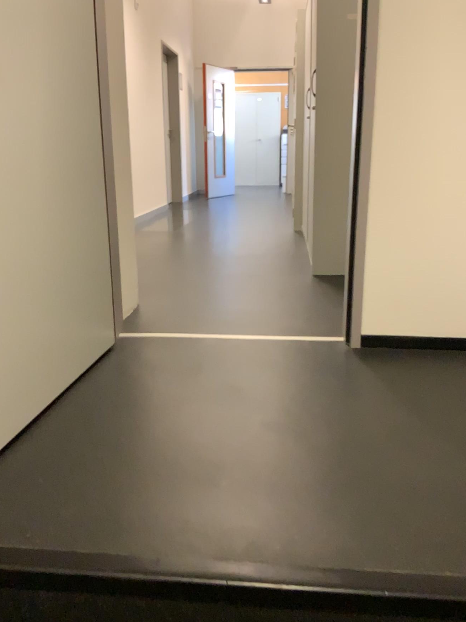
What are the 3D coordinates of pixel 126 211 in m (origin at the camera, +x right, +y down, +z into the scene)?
(-0.47, -0.44, 2.50)

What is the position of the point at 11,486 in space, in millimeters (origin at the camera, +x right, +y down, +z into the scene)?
(-490, 387, 1283)

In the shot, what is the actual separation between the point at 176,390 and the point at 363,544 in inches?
33.0

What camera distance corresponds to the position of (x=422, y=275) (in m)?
2.06

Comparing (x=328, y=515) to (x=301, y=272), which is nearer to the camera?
(x=328, y=515)

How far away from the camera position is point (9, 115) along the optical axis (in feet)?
4.51

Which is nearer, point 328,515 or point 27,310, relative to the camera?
point 328,515

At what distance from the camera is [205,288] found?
3088mm

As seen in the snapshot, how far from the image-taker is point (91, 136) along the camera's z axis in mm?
1931

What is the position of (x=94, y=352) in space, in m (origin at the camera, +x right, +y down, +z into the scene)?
(-0.48, 0.14, 2.00)

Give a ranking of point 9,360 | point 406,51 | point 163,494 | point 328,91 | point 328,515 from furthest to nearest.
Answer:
point 328,91, point 406,51, point 9,360, point 163,494, point 328,515

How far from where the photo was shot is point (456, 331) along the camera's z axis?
212 cm

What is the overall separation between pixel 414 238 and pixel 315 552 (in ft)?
4.25

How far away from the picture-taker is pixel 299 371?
1.92 metres

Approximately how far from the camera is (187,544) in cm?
109

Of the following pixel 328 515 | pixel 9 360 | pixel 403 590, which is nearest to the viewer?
pixel 403 590

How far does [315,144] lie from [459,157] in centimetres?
148

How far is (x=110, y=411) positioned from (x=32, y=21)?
3.51ft

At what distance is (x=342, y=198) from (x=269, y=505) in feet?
7.90

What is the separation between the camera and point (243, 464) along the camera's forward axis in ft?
4.44

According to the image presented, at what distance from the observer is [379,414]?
161cm

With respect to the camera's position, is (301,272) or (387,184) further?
(301,272)

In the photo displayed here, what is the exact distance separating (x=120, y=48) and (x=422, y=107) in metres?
1.31
